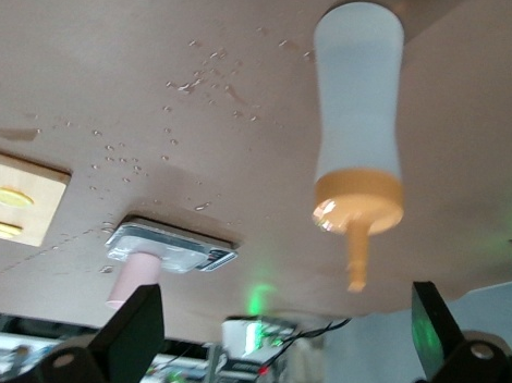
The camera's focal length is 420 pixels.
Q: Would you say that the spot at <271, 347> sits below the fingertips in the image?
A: yes
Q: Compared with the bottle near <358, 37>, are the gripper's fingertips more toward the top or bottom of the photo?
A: bottom
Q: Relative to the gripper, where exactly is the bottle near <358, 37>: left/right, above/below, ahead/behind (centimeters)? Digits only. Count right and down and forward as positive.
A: (+4.2, -11.2, +14.8)
